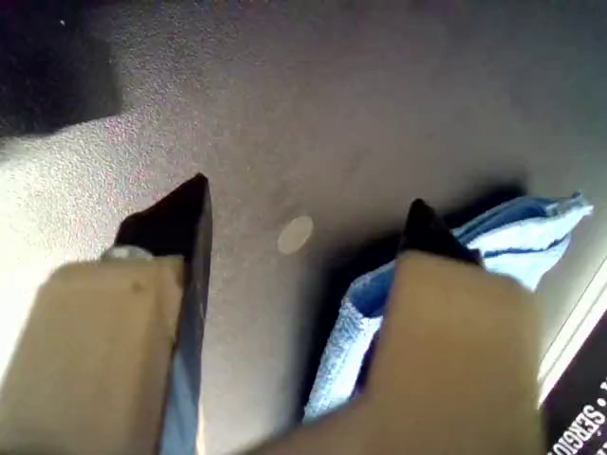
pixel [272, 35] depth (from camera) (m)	0.130
